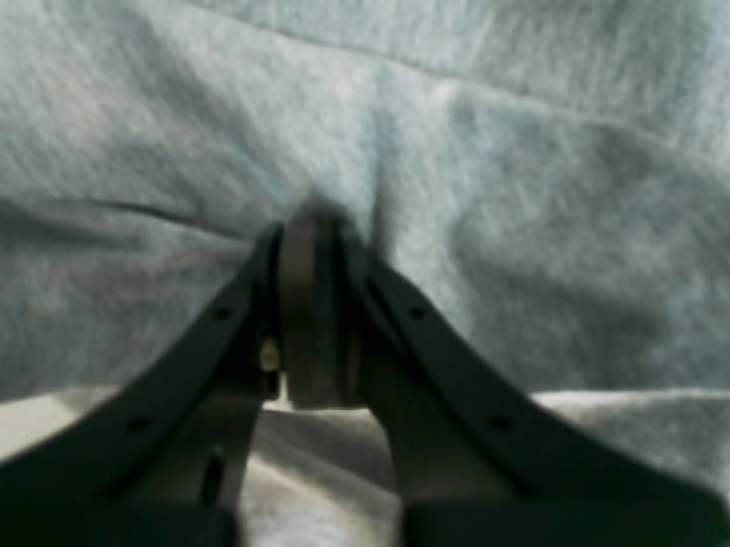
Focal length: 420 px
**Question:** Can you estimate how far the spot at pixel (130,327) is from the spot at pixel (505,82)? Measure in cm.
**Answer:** 12.2

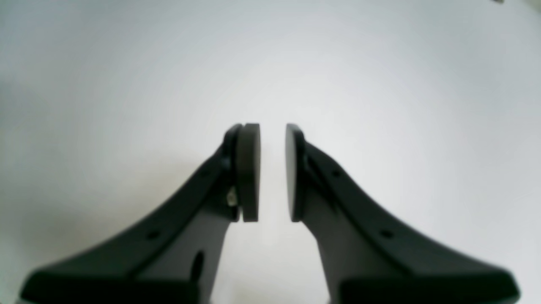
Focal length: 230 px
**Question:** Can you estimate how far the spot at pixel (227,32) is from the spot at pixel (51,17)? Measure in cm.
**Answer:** 17.3

